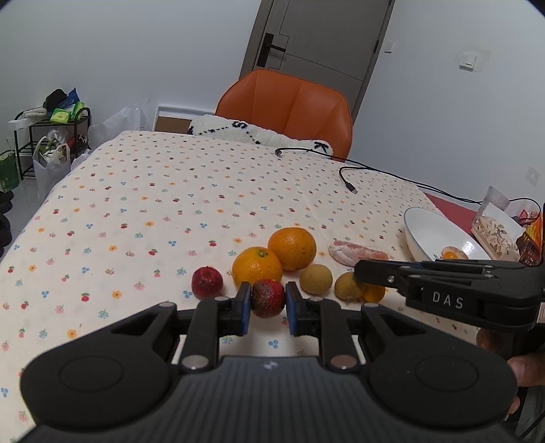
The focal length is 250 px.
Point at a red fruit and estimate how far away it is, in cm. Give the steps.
Position in the image: (207, 280)
Edge pixels: (191, 286), (222, 277)
Span in the image = sqrt((222 - 191)^2 + (286 - 277)^2) = 32 px
Real span: about 2.4 cm
Depth = focal length * real span / span in the image = 250 * 2.4 / 32 = 18.8 cm
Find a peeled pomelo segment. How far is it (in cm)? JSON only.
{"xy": [347, 253], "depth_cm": 25.4}
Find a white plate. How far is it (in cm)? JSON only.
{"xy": [428, 231], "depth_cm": 35.6}
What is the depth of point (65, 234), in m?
0.182
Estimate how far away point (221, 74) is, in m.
1.393
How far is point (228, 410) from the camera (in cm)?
4.3
